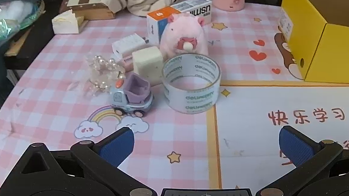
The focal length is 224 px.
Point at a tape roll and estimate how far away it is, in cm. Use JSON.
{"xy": [192, 82], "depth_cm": 35.4}
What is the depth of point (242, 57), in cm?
41.4
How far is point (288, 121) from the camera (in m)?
0.305
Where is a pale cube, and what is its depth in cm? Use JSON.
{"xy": [148, 63], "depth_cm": 31.3}
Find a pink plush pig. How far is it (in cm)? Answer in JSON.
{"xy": [184, 39], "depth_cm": 31.4}
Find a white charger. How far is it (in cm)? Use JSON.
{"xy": [127, 46], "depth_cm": 37.4}
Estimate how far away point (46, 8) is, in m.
0.460
